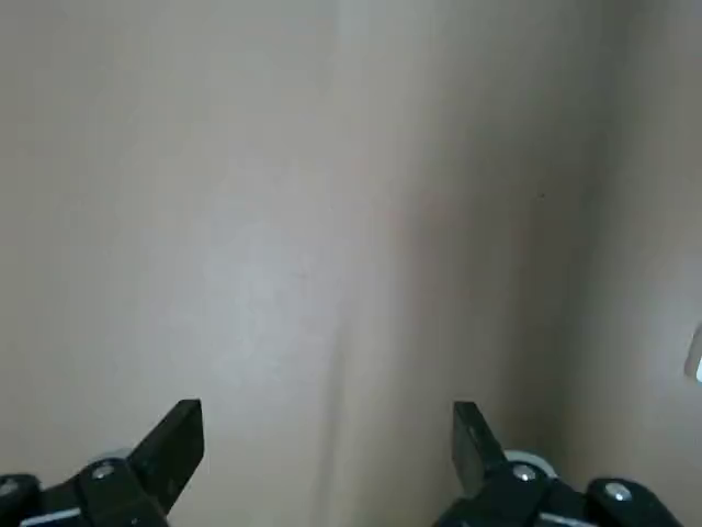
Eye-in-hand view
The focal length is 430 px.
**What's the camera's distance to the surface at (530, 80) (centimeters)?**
Depth: 60 cm.

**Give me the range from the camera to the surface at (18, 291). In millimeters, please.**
Somewhere near 626 mm.

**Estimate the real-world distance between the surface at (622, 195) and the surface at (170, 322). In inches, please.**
Best guess: 27 in.

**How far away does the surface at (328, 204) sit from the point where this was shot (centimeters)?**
Roughly 61 cm.

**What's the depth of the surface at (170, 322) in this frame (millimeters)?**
Estimated at 632 mm.

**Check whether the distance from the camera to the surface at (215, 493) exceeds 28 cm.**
yes

